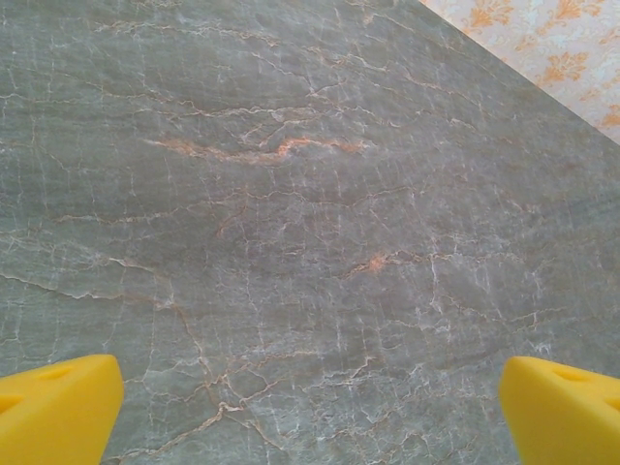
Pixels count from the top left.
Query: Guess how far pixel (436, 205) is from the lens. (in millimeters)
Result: Pixel (436, 205) sits about 352 millimeters away.
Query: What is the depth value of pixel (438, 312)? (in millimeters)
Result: Maybe 314 millimeters.
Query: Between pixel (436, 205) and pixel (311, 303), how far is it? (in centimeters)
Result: Around 16.5 centimeters, point to point.
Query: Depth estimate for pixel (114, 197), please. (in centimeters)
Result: The depth is 22.0 centimeters.
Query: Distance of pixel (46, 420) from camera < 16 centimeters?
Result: yes
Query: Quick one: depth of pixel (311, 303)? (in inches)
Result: It's 10.3 inches away.
